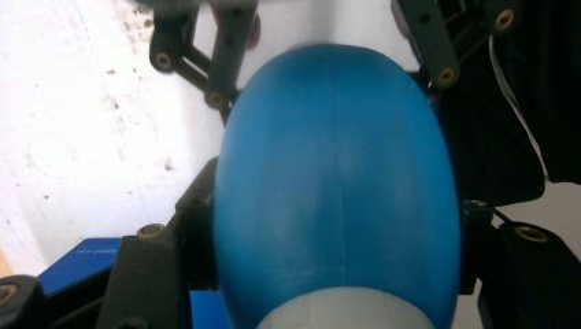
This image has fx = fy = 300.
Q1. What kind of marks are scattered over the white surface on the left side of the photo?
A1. small dark specks

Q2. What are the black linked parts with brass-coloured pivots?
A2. gripper fingers

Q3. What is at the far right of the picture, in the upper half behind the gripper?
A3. black fabric with a pale stripe

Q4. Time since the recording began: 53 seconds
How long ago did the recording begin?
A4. The recording began 53 seconds ago.

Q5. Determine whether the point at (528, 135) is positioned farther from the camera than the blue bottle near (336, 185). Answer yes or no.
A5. yes

